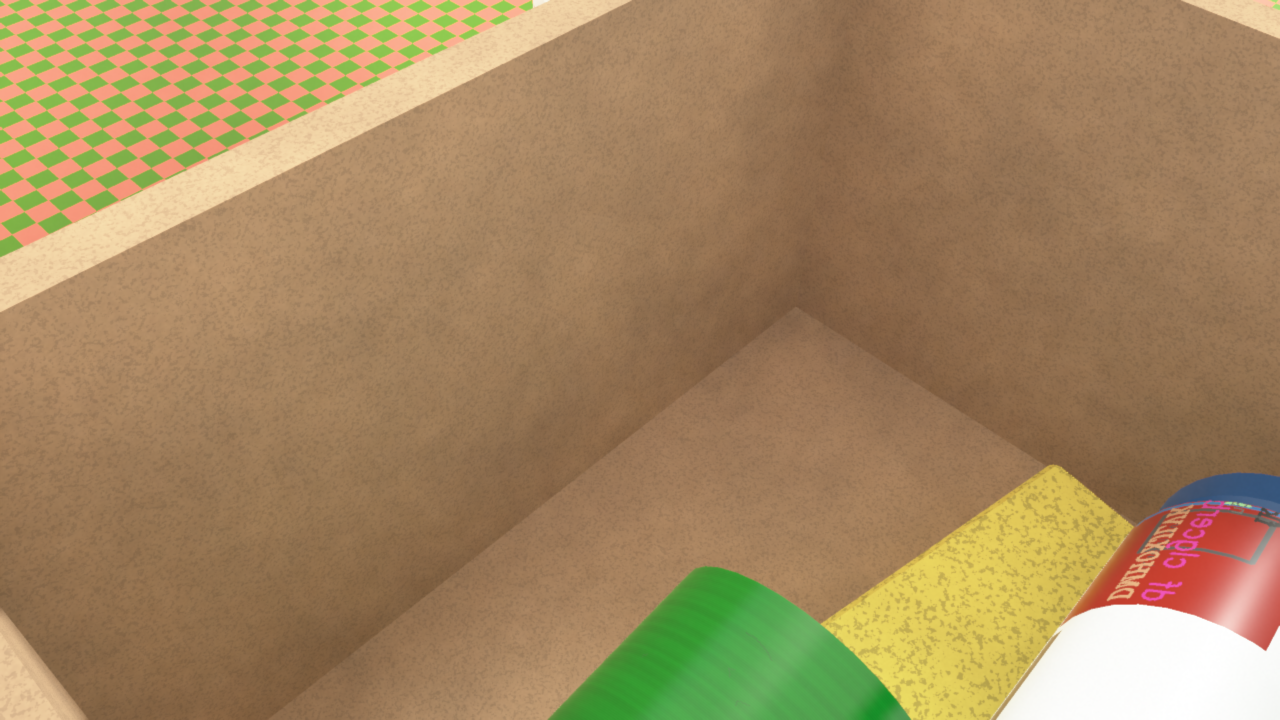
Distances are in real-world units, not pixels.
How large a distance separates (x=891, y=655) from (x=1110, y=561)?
6.0 cm

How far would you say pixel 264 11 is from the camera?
0.576m

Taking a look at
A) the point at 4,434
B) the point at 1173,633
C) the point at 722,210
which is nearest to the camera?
the point at 4,434

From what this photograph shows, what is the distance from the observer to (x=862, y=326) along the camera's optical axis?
1.331 ft

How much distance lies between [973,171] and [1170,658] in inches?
6.68

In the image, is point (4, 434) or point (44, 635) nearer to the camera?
point (4, 434)

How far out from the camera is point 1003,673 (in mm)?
280

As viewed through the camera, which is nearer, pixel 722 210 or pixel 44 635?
pixel 44 635

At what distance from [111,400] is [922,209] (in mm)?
250

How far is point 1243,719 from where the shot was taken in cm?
19.8

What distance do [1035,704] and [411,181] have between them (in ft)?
0.546

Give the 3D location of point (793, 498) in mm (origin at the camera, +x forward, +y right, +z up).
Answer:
(364, 52, -46)

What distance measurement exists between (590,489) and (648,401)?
3.7 centimetres

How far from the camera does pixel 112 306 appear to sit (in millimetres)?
196

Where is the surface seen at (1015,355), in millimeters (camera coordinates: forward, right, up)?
(360, 125, 1)

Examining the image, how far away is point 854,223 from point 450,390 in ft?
0.546

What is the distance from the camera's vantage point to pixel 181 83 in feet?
1.732

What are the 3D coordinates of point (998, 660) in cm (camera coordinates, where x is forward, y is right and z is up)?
(28.3, 9.4, -7.8)

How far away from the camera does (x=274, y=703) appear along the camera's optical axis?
0.305m

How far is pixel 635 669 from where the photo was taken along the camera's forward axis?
0.716 feet

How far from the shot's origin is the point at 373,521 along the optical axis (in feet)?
0.960

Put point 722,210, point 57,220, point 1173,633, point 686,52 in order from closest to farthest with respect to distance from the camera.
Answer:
point 1173,633 → point 686,52 → point 722,210 → point 57,220
